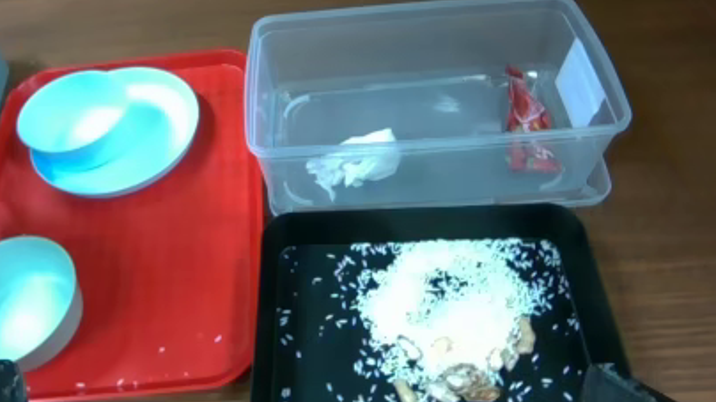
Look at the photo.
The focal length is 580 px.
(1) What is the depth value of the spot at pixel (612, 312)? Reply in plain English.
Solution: Depth: 481mm.
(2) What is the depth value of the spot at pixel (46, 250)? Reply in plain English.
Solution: Depth: 475mm.
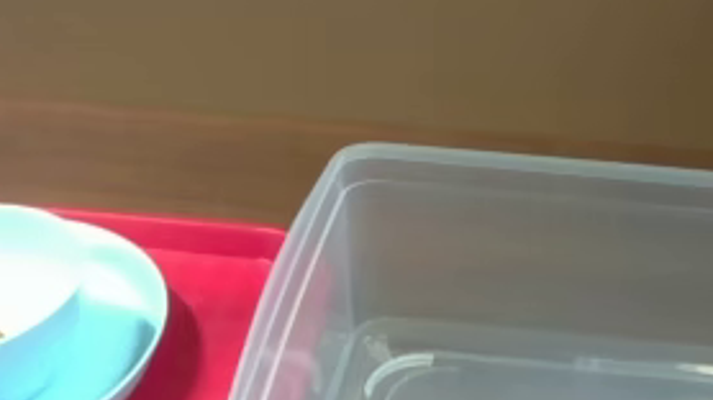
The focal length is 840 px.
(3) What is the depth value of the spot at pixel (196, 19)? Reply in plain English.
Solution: Depth: 612mm.
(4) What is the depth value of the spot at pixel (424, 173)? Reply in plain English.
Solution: Depth: 348mm.
